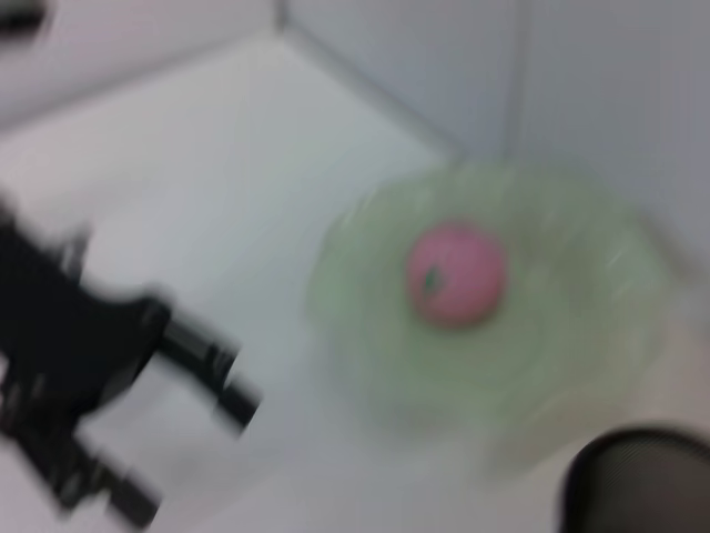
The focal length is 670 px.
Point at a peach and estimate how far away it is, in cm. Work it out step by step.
Pixel: (455, 274)
Endpoints: (455, 223), (455, 327)
Size in pixels = 327 - 223 = 104 px
Real size ≈ 6.9 cm
Distance = focal length · real size / size in pixels = 670 · 6.9 / 104 = 44.5 cm
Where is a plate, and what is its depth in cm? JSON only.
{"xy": [576, 289], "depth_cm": 45.0}
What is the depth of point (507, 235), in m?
0.488
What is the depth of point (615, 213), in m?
0.434
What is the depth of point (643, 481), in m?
0.288
